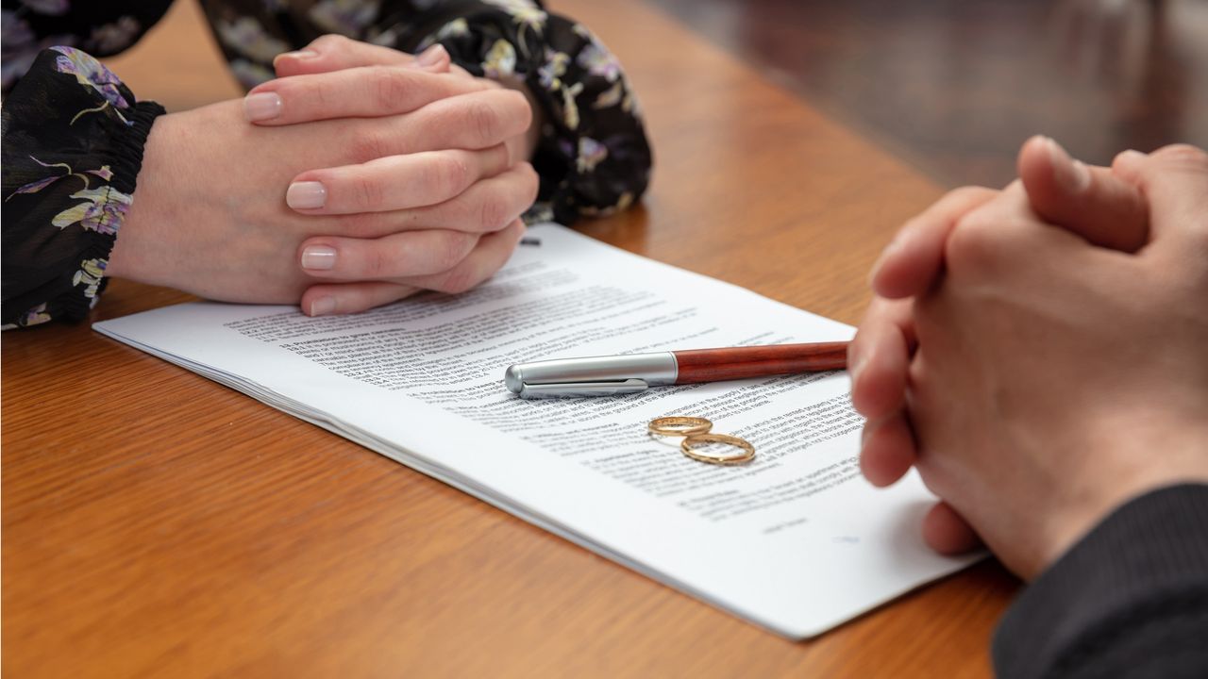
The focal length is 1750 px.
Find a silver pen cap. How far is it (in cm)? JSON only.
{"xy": [591, 376], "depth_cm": 54.6}
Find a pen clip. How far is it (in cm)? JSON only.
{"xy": [582, 388], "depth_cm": 54.6}
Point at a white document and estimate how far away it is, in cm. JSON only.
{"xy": [595, 448], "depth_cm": 50.9}
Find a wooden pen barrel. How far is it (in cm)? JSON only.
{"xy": [758, 361], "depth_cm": 56.3}
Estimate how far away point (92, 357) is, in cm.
58.6
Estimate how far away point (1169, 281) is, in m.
0.45
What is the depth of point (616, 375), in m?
0.55
